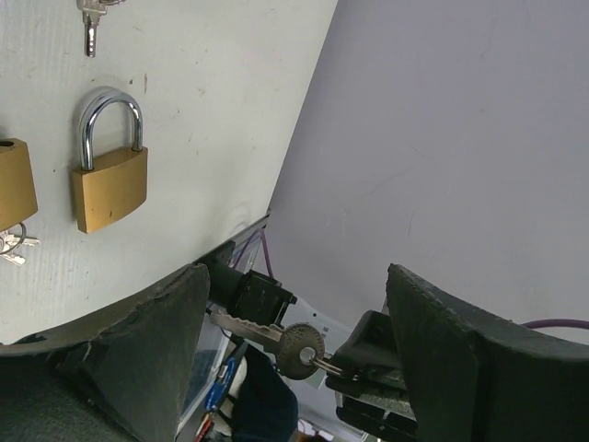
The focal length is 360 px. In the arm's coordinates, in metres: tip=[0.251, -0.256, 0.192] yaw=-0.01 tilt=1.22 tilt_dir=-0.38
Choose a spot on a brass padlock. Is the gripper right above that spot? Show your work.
Brass padlock: at (109, 180)
Where the gripper would land: left of the image
Error right in the image: about 0.028 m
Error up in the image: about -0.087 m
Image right, in the arm's axes = (cos(yaw), sin(yaw)) = (cos(-0.01), sin(-0.01)) = (1.000, -0.010)
Image up, in the arm's axes = (-sin(yaw), cos(yaw)) = (0.010, 1.000)
Move = error right * image right + error up * image up = 0.028 * (1.000, -0.010) + (-0.087) * (0.010, 1.000) = (0.027, -0.087) m
Goal = tip + move = (0.251, -0.256) + (0.027, -0.087) = (0.278, -0.343) m
Length of the move = sqrt(0.027^2 + (-0.087)^2) = 0.091 m
Lined up (within 0.02 m)? 0.091 >= 0.02, so no
